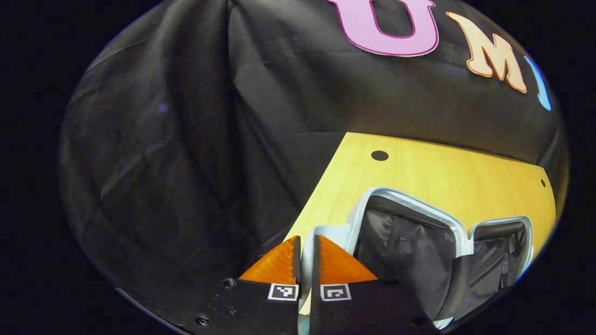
Euclidean distance the point at (288, 154) to the point at (291, 87) (centimeters): 30
depth at the point at (283, 229) (centimeters): 80
range to the point at (335, 195) (centimeters): 39
more distant: the point at (200, 191) or the point at (241, 237): point at (241, 237)
the point at (291, 87) depth estimate (centimeters): 54
distance the point at (241, 237) to the point at (200, 191) (centimeters): 30
